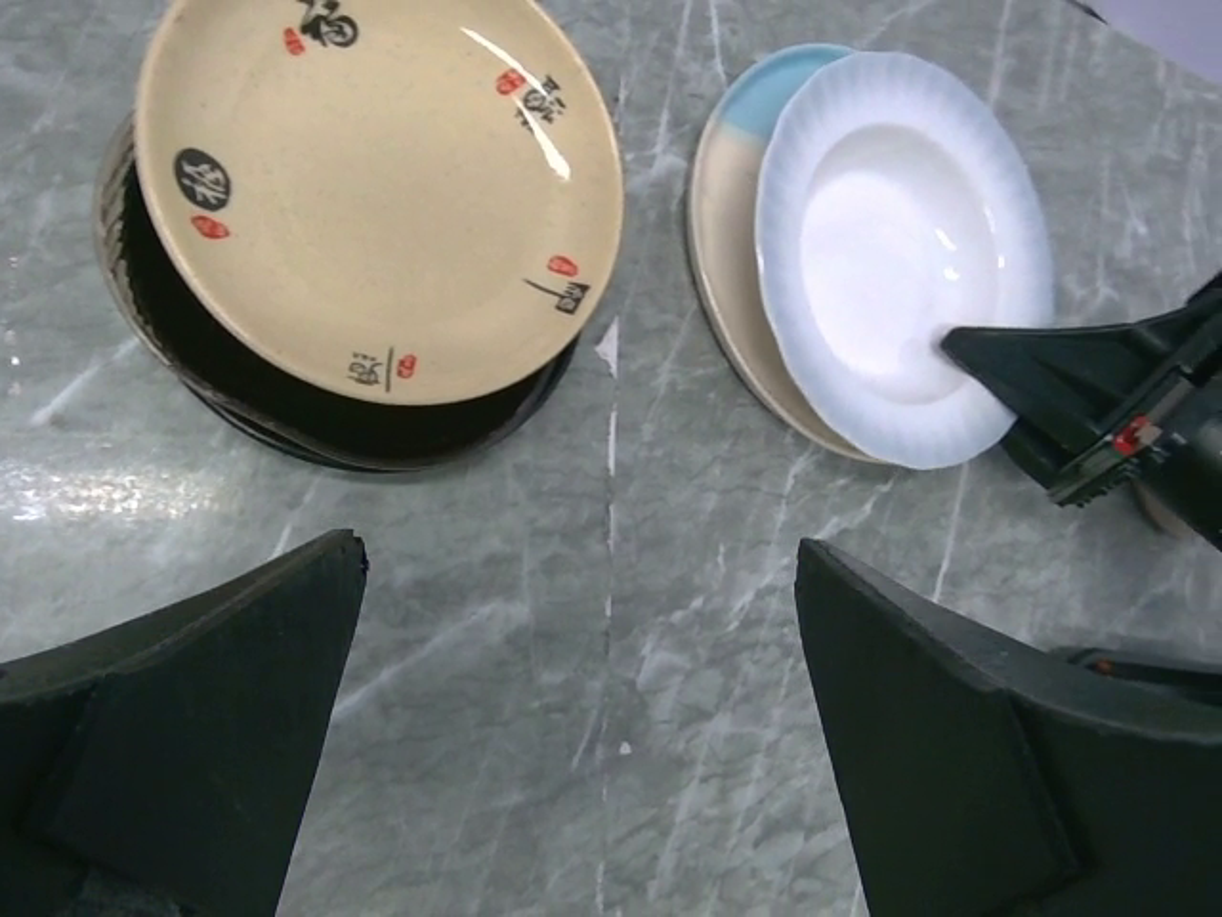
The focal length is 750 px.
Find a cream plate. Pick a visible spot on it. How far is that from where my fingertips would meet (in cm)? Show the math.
Where the fingertips would meet: at (578, 552), depth: about 14.9 cm
Cream plate: at (384, 182), depth: about 25.2 cm
Ahead = object depth - fingertip depth = 25.2 - 14.9 = 10.3 cm
Right of the fingertips: about -7.0 cm
Down from the fingertips: about -11.3 cm
Distance = sqrt(ahead^2 + right^2 + down^2) = sqrt(10.3^2 + (-7.0)^2 + (-11.3)^2) = 16.8 cm
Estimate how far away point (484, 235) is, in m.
0.266
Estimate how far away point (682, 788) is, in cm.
30.4
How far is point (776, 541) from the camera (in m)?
0.338
